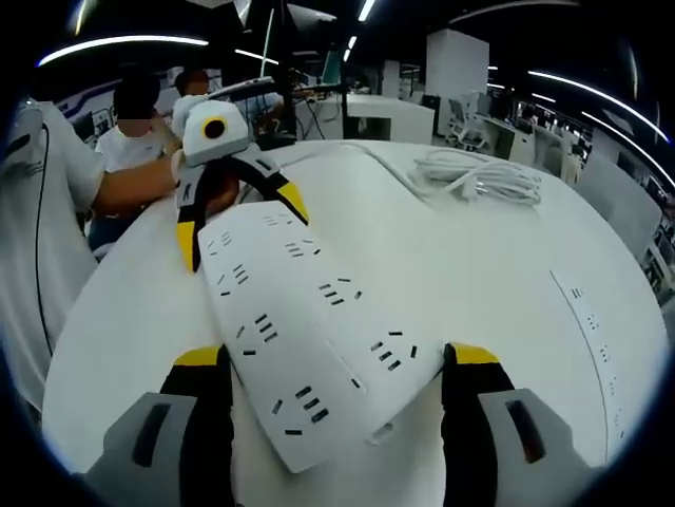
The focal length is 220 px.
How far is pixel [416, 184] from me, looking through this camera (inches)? Its depth is about 11.8 inches.
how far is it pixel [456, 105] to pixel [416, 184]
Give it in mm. It's about 3687 millimetres.
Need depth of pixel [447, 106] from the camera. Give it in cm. Roughly 298.4 centimetres from the viewpoint.
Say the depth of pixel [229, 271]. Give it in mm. Close to 138 millimetres.
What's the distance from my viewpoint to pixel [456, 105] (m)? It's roughly 2.607 metres from the lens.
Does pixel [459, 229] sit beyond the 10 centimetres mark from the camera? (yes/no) yes
